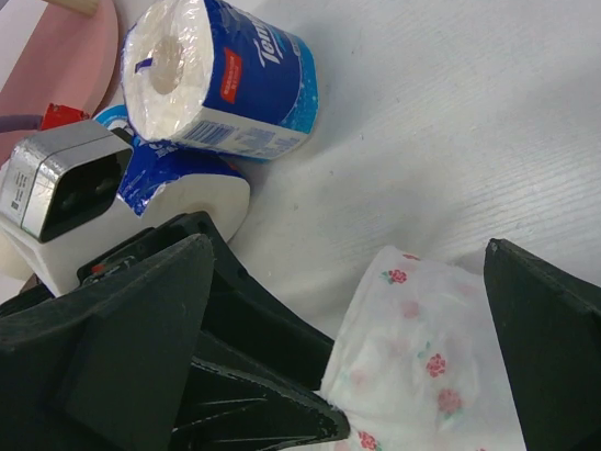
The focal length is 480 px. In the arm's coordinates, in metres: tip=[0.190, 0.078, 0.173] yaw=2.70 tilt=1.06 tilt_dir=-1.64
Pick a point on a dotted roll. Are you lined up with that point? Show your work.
Dotted roll: pixel (432, 363)
Spot straight below the gripper: (503, 233)
Offset right in the picture ≈ -0.003 m
Offset up in the picture ≈ -0.053 m
Picture right, in the arm's axes = (cos(yaw), sin(yaw)) = (cos(2.70), sin(2.70)) = (-0.904, 0.427)
Picture up, in the arm's axes = (-sin(yaw), cos(yaw)) = (-0.427, -0.904)
Move = offset right · picture right + offset up · picture up = -0.003 · (-0.904, 0.427) + (-0.053) · (-0.427, -0.904) = (0.025, 0.047) m
Goal = tip + move = (0.190, 0.078) + (0.025, 0.047) = (0.215, 0.125) m
Length of the move = √(0.025² + 0.047²) = 0.053 m
Lined up (within 0.02 m)? 0.053 ≥ 0.02, so no
